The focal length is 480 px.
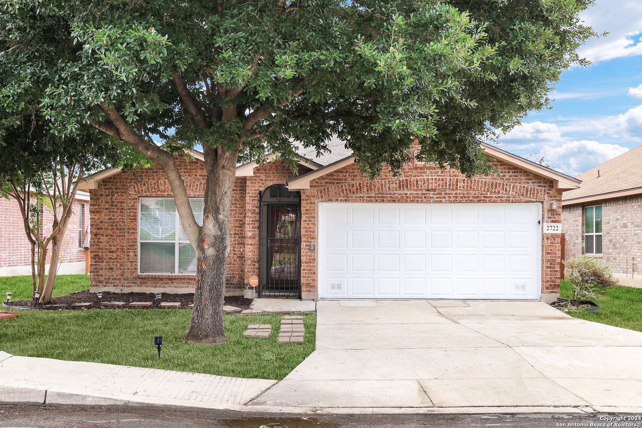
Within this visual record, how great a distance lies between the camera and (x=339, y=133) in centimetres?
935

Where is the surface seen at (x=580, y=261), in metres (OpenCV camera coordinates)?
(6.45, 1.18, 11.95)

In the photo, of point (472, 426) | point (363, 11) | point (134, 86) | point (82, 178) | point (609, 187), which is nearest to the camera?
point (472, 426)

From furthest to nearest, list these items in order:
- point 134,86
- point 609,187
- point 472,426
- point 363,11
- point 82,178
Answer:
1. point 609,187
2. point 82,178
3. point 363,11
4. point 134,86
5. point 472,426

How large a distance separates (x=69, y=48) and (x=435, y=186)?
8.30 metres

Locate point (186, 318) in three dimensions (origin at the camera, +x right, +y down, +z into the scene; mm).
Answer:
(-2632, 2049, 9438)

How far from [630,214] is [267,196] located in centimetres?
1163

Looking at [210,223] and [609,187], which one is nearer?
[210,223]

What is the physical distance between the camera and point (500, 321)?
9.52 metres

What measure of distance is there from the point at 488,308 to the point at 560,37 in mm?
5937

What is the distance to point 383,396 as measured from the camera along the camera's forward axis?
16.9 feet

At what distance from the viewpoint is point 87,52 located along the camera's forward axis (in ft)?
18.7

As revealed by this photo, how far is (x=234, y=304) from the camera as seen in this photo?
1141cm

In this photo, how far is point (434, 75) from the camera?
604cm

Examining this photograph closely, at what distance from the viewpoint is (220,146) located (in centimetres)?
757

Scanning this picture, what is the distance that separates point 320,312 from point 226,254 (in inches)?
131

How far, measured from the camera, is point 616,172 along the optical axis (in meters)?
18.0

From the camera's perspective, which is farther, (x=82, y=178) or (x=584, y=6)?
(x=82, y=178)

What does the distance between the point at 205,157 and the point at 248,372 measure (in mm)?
3564

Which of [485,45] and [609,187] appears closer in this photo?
[485,45]

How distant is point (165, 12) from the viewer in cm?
601

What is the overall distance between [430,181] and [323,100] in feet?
17.7

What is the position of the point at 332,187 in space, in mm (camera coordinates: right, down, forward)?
(285, -653, 11734)
